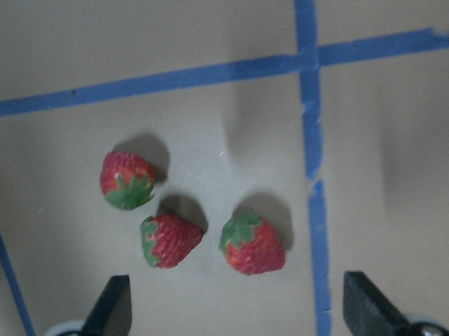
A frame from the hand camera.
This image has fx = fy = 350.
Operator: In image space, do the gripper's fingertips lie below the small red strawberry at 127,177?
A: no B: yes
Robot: B
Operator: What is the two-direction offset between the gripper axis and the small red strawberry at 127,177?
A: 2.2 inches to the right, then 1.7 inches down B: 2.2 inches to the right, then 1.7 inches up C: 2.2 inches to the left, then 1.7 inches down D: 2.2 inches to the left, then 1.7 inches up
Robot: D
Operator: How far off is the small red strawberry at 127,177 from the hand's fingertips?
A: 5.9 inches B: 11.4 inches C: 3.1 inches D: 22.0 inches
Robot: C
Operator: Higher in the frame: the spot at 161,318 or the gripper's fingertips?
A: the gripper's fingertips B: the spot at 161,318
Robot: A
